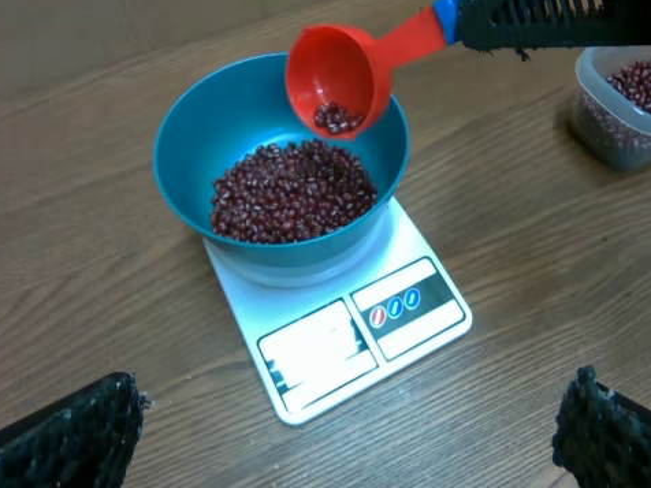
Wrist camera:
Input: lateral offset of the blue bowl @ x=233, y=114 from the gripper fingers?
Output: 9.7 centimeters to the left to line up with the blue bowl @ x=233, y=114.
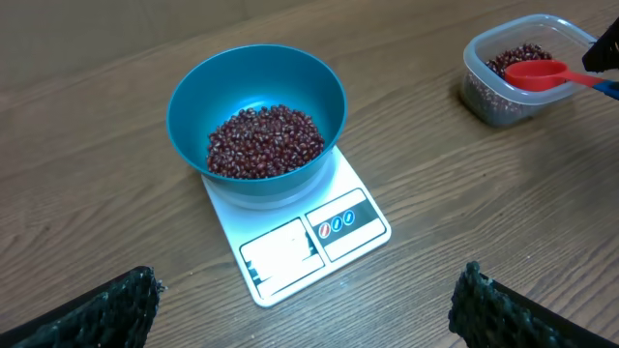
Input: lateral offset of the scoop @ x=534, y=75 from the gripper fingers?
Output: 28.4 centimeters to the right to line up with the scoop @ x=534, y=75.
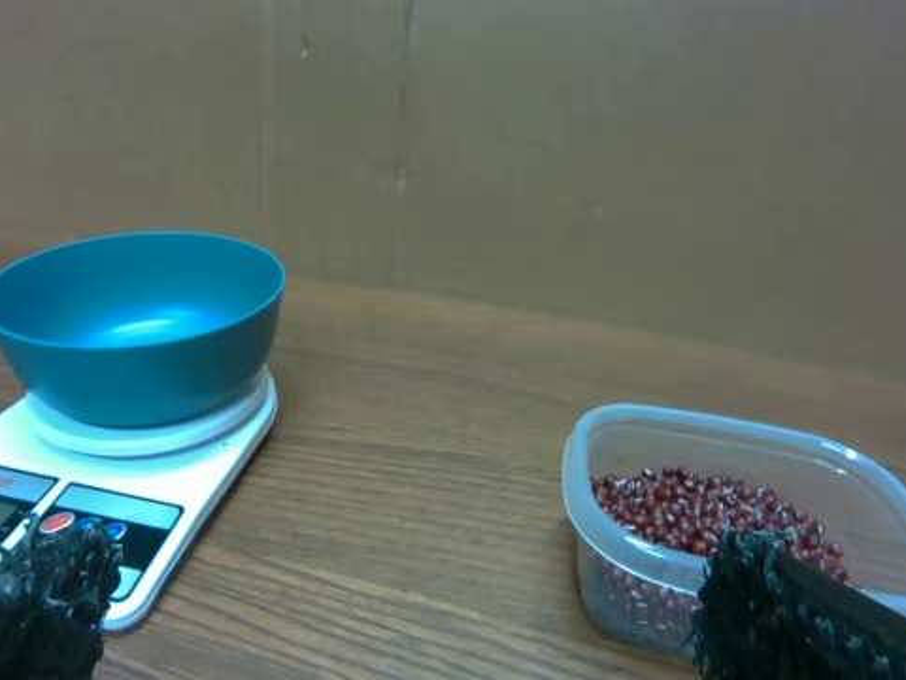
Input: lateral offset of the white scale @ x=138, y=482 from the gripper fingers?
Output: 14.9 centimeters to the left to line up with the white scale @ x=138, y=482.
